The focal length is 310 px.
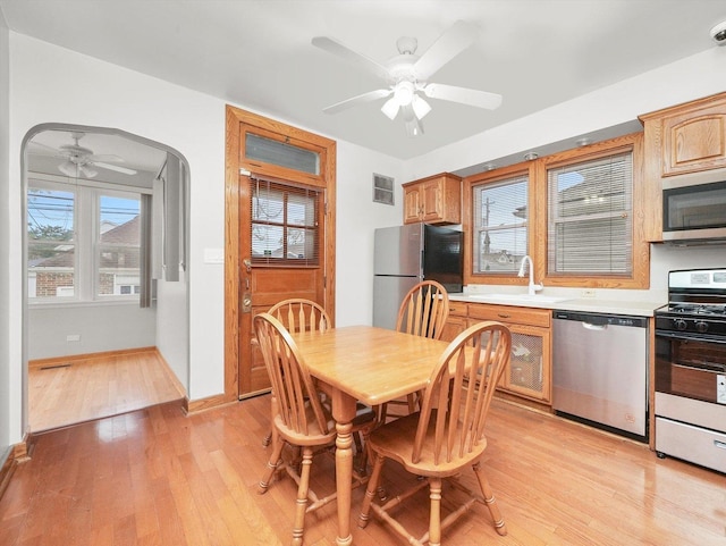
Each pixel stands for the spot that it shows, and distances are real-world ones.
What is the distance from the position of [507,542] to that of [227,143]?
322cm

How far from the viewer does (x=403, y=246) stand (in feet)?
11.5

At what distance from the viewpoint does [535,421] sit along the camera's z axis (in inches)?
95.7

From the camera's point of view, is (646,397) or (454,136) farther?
(454,136)

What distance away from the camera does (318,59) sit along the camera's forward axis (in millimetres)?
2211

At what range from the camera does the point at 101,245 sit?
429 cm

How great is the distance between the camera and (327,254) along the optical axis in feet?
11.3

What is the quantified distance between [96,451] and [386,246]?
117 inches

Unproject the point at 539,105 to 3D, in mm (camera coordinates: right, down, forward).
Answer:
(1576, -1500, 2807)

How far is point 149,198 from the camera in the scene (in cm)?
456

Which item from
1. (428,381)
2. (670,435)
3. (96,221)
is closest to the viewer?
(428,381)

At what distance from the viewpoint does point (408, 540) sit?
46.9 inches

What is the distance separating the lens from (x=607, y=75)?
2.38m

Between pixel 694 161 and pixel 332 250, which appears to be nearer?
pixel 694 161

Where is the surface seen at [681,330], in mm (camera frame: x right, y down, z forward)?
(1918, 349, 1894)

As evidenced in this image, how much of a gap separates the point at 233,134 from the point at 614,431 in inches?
149

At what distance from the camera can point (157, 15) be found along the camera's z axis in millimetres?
1832

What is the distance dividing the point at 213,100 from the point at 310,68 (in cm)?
96

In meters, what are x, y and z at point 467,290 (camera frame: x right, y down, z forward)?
(1.27, 0.21, 3.79)

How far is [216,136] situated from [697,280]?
374cm

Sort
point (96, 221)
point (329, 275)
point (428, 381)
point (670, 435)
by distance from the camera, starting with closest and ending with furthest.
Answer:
point (428, 381)
point (670, 435)
point (329, 275)
point (96, 221)

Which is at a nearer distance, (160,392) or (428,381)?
(428,381)

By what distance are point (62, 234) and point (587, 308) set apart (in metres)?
5.82
